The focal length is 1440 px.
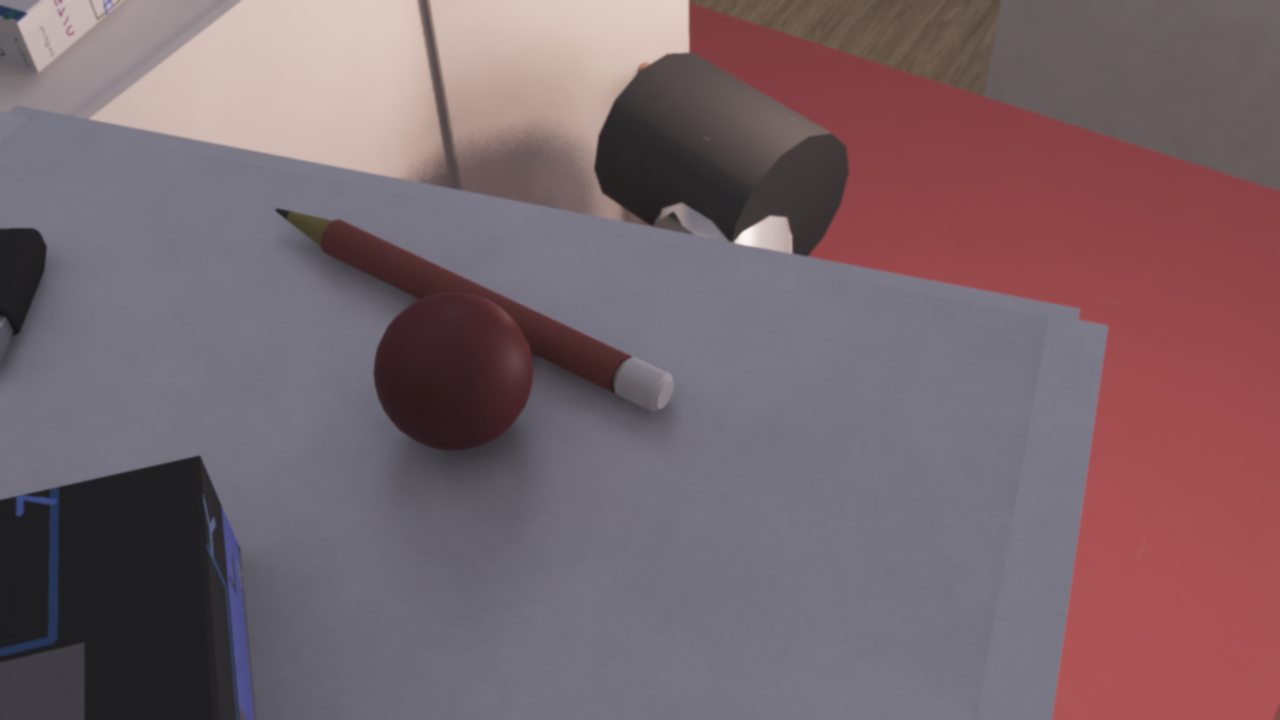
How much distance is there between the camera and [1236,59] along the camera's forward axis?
2.16 meters

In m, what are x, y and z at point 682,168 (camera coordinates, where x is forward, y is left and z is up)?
(0.702, -0.021, 0.094)

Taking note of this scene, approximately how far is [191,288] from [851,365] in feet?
0.43

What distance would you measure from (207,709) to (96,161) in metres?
0.16

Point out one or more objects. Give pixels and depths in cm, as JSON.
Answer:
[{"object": "pen", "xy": [534, 324], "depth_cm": 26.7}]

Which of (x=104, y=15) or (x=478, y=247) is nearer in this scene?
(x=478, y=247)

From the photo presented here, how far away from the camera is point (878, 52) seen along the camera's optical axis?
2.69 metres

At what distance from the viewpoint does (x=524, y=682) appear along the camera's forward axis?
0.739 feet

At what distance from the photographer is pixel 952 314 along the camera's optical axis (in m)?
0.28

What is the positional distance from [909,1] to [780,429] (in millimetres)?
2682

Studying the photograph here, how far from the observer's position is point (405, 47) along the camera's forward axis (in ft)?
2.59

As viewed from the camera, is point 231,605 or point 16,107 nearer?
point 231,605

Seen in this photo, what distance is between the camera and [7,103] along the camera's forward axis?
62.0 cm

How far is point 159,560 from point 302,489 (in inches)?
1.73

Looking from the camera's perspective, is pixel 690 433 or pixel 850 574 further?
pixel 690 433

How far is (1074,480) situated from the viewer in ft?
0.81

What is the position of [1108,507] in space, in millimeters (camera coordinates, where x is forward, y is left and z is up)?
(961, -313, -99)

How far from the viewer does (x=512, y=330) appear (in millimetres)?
246
